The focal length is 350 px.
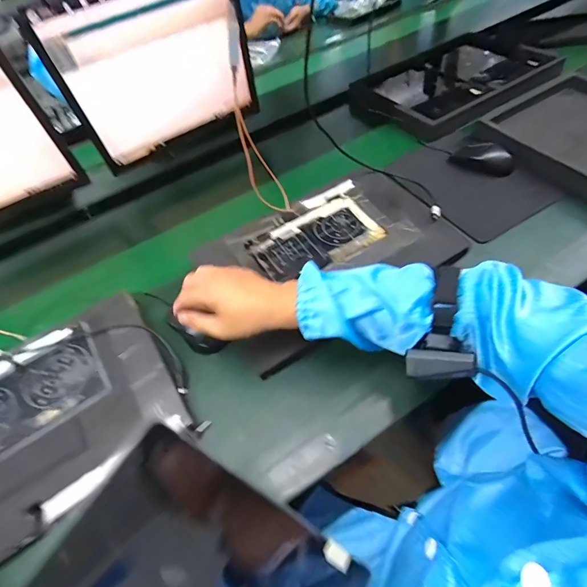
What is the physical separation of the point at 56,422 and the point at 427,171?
76.0 centimetres

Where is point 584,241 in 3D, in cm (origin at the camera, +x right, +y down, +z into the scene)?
(49.4, -8.9, 59.2)

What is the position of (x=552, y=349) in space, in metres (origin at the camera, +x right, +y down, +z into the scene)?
(0.216, 0.047, 0.290)

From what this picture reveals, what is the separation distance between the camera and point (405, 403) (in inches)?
16.17

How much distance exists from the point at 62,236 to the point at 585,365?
957 mm

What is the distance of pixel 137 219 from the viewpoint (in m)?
0.85

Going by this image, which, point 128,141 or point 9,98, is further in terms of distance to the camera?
point 128,141

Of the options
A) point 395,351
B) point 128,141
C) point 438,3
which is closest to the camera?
point 395,351

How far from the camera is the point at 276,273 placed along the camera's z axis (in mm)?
553

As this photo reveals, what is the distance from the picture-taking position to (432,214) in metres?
0.58

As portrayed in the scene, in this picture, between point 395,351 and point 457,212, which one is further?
point 457,212

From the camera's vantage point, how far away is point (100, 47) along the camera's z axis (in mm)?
569

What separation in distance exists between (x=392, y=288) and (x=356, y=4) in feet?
4.21

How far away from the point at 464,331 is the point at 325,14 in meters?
1.40

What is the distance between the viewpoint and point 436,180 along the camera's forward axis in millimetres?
714

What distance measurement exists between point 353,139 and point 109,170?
58.8cm

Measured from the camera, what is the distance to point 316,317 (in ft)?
1.29

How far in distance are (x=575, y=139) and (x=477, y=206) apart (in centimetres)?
22.7

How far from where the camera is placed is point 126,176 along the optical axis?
0.79m

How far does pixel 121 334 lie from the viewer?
51.5cm

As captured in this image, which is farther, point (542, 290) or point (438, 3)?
point (438, 3)

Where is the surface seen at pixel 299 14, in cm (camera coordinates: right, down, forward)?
(2.0, -94.7, 118.3)

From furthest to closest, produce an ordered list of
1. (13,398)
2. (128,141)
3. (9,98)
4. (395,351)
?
1. (128,141)
2. (9,98)
3. (13,398)
4. (395,351)
